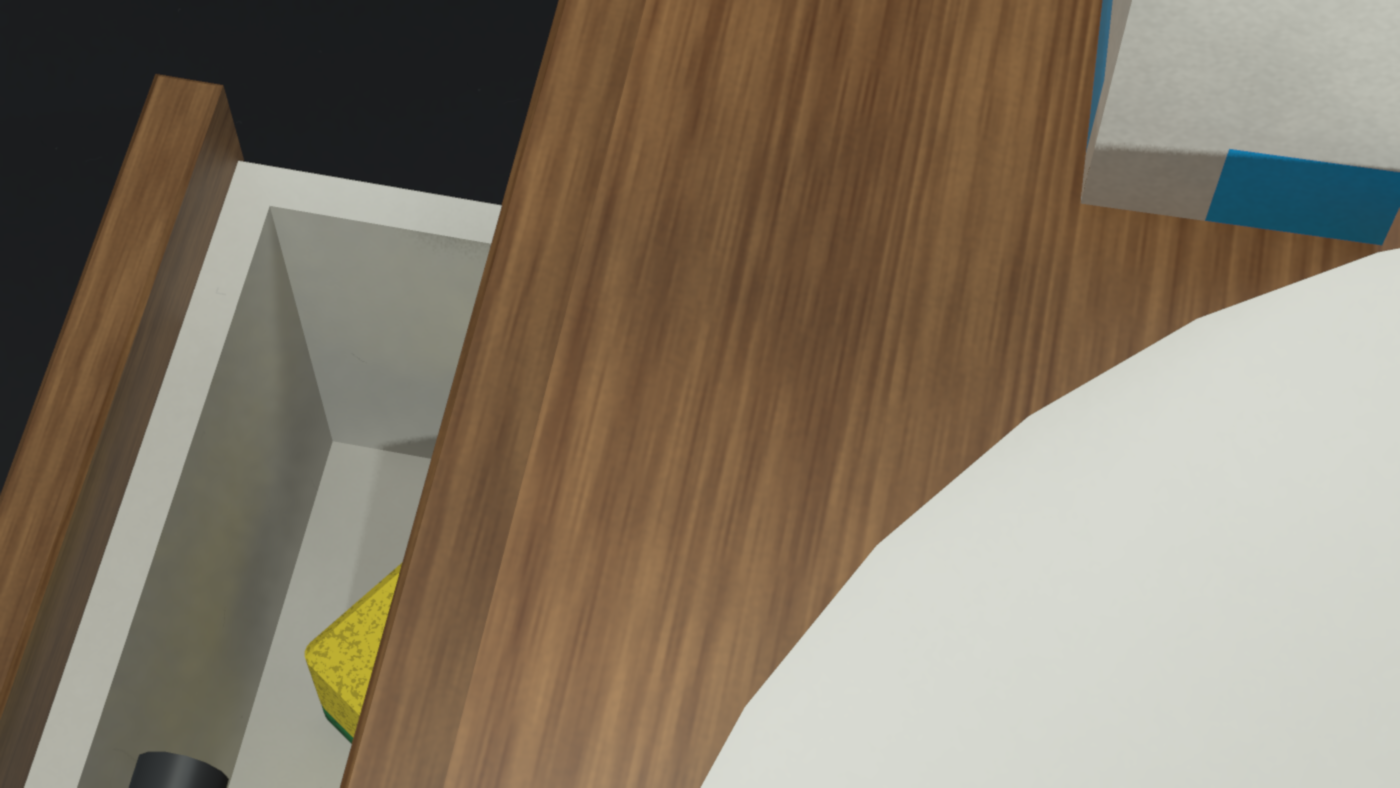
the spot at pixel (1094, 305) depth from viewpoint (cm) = 24.3
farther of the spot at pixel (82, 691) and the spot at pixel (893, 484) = spot at pixel (82, 691)
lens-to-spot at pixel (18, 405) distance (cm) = 116.1
